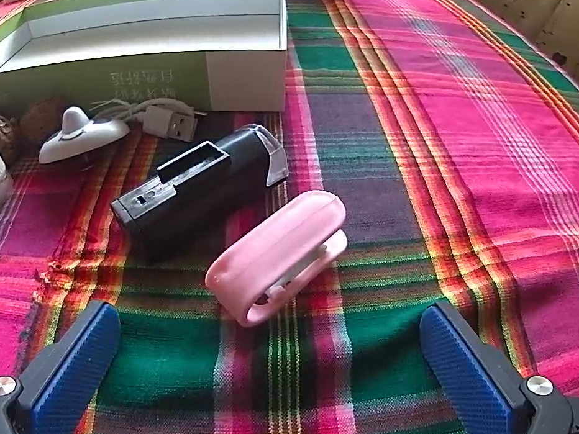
**Does the black case at column 194, row 187 come in narrower than 43 mm? Write 1 for yes and 0 for no.**
1

**As the camera sees it, how much left or right, up or down, and forward or back does the black case at column 194, row 187 need to travel to get to the pink clip at column 278, row 255? I need it in mm.**
right 28 mm, then down 20 mm, then back 22 mm

